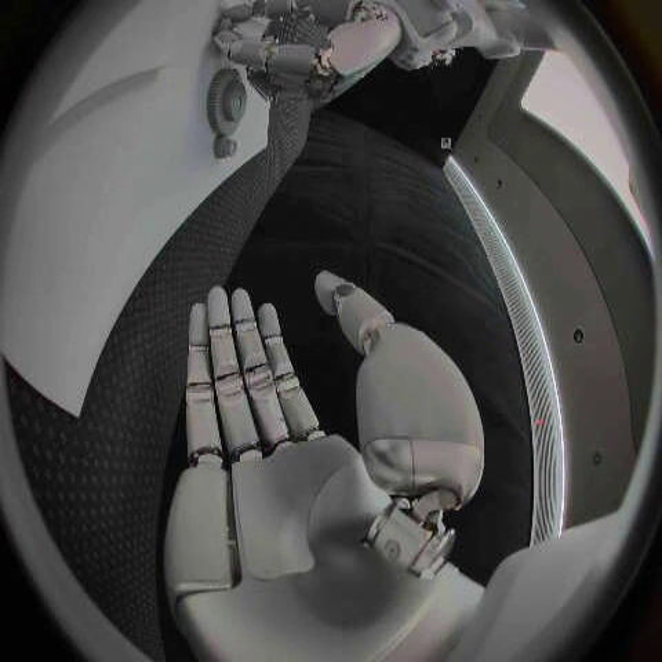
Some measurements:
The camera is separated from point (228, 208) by 22.8 cm.
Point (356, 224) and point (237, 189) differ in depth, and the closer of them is point (237, 189).
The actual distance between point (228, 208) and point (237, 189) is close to 3.4 cm.
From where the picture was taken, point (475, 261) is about 122.9 cm away.
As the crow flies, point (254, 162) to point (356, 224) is 84.3 cm.
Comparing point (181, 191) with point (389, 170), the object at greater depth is point (389, 170).
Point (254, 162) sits 25.5 cm from the camera.
